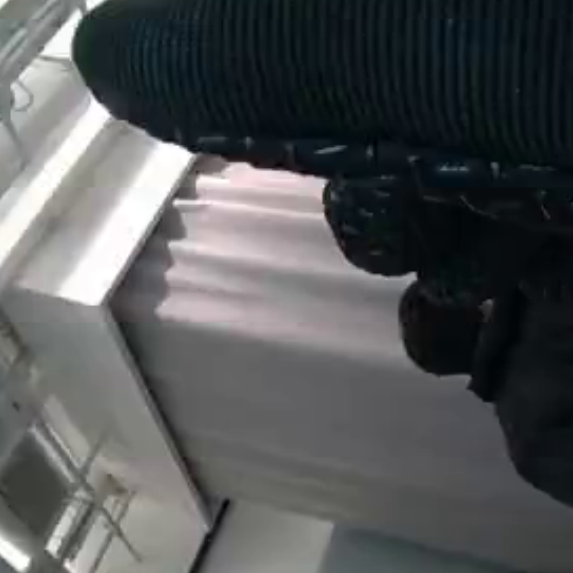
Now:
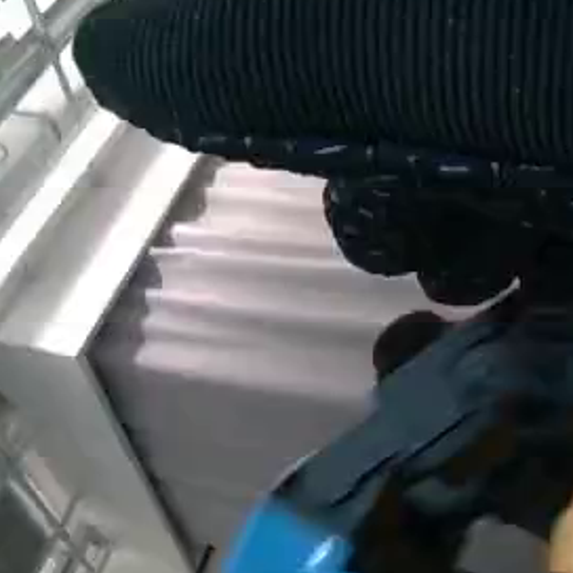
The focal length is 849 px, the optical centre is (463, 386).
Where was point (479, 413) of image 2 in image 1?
moved
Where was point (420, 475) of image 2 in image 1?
moved
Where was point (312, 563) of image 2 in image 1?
moved
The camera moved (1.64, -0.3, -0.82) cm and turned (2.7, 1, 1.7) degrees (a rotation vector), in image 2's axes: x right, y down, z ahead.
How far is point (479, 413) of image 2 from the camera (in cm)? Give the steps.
Match in image 1: it moved, so can't triangulate
Estimated depth ≈ 17.3 cm
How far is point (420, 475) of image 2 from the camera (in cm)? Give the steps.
Match in image 1: it moved, so can't triangulate
Estimated depth ≈ 17.6 cm
